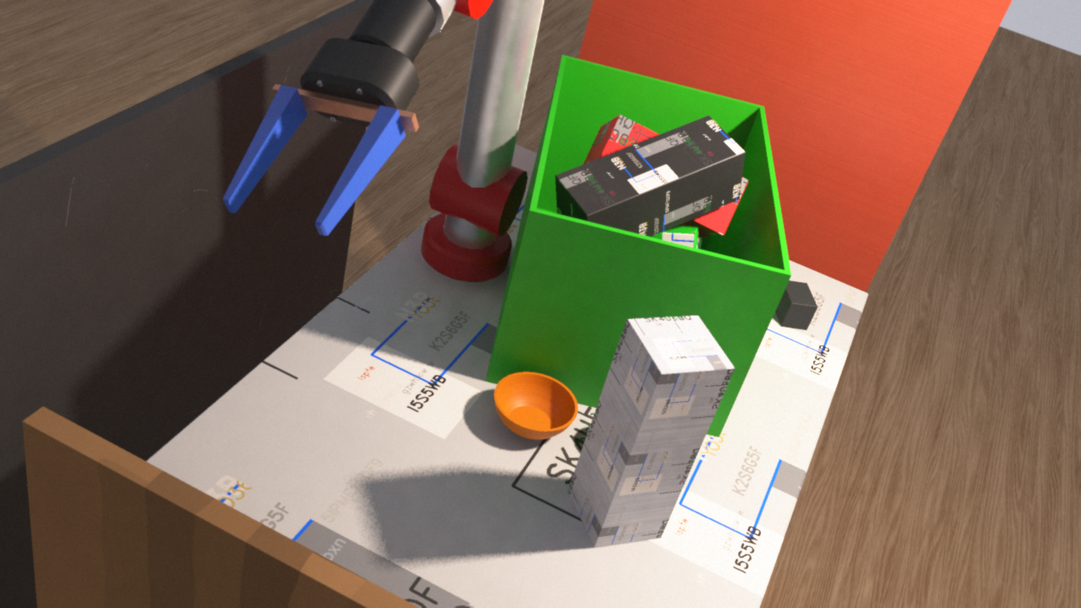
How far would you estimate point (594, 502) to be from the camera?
1006 mm

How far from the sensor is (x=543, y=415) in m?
1.133

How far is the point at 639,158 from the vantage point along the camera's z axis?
1118 mm

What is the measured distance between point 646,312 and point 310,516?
380 mm

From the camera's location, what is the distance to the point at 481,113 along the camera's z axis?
3.849ft

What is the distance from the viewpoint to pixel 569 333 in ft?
3.651

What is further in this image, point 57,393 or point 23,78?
point 23,78

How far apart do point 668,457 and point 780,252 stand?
25.8 centimetres

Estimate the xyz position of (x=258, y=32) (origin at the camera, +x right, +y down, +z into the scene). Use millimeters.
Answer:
(-877, -843, 3371)

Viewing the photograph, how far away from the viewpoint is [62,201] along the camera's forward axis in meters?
1.115

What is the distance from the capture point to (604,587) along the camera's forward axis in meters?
0.975

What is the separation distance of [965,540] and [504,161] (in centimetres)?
152.3

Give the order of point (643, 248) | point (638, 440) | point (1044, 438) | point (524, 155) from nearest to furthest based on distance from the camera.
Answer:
point (638, 440)
point (643, 248)
point (524, 155)
point (1044, 438)

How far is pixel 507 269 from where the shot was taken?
1.336 meters

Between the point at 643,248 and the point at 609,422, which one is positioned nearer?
the point at 609,422

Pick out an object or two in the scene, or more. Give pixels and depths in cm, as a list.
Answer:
- box (656,181): 109.4 cm

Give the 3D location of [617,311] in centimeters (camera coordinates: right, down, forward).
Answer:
(7.8, 0.7, 109.1)
